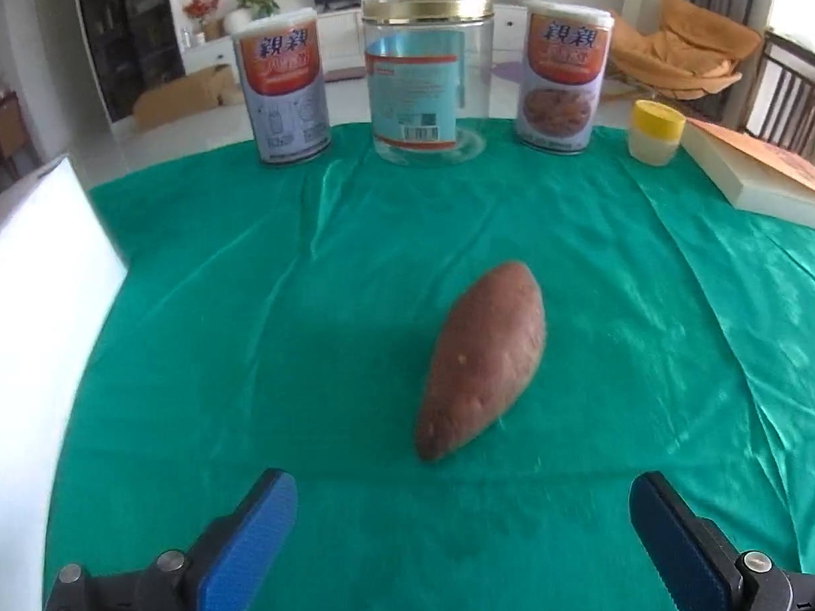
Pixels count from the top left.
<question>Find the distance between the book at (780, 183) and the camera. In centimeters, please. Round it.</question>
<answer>26 cm</answer>
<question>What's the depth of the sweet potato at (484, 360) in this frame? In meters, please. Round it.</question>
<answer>0.14 m</answer>
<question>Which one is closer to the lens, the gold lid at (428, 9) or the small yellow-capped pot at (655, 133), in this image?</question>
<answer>The gold lid</answer>
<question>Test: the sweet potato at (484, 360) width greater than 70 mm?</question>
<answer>No</answer>
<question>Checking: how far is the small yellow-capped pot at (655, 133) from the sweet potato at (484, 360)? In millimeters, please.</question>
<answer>269 mm</answer>
